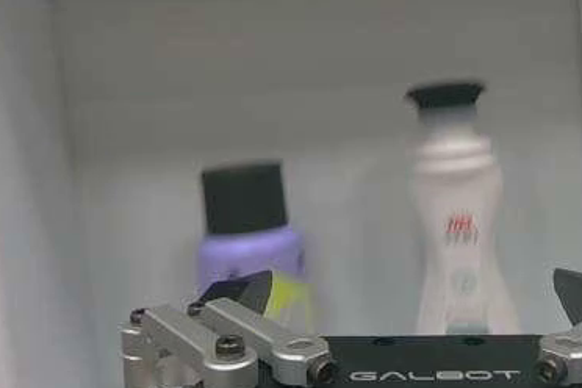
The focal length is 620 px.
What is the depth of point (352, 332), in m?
0.322
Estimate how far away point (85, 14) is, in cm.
29.2
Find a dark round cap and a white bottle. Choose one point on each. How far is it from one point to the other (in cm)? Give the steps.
Dark round cap: at (243, 194), depth ≈ 25.0 cm
White bottle: at (459, 176), depth ≈ 26.8 cm
Difference across the image ≈ 9.0 cm
Depth difference = 26.8 − 25.0 = 1.8 cm
Total distance = √(difference across the image² + depth difference²) = √(9.0² + 1.8²) = 9.2 cm
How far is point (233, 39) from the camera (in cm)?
30.6
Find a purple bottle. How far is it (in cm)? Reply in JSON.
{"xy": [249, 235], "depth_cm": 24.9}
